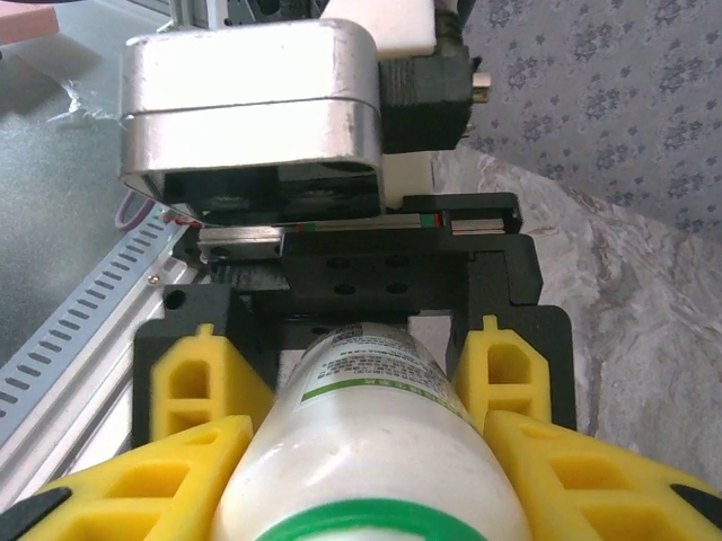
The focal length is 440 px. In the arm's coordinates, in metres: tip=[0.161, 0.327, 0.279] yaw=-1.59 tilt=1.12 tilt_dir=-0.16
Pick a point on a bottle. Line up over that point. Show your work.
Bottle: at (361, 440)
Spot straight below the gripper: (367, 437)
Error right in the picture ≈ -0.009 m
Error up in the picture ≈ -0.010 m
Picture right, in the arm's axes = (cos(yaw), sin(yaw)) = (cos(-1.59), sin(-1.59)) = (-0.019, -1.000)
Picture up, in the arm's axes = (-sin(yaw), cos(yaw)) = (1.000, -0.019)
Move = error right × picture right + error up × picture up = -0.009 × (-0.019, -1.000) + (-0.010) × (1.000, -0.019) = (-0.010, 0.009) m
Target = tip + move = (0.161, 0.327) + (-0.010, 0.009) = (0.151, 0.336) m
Length of the move = √((-0.010)² + 0.009²) = 0.013 m
Lined up already (within 0.02 m)? 0.013 < 0.02, so yes
